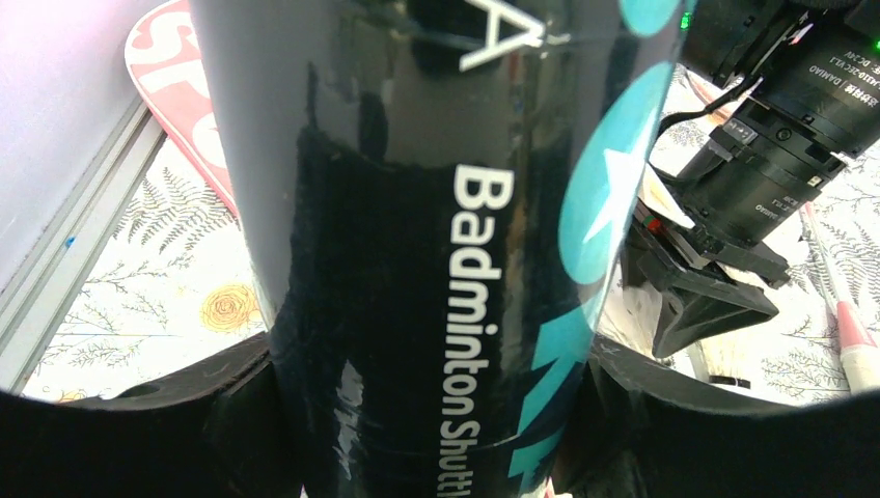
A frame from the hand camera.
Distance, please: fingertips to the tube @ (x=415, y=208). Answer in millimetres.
approx. 99mm
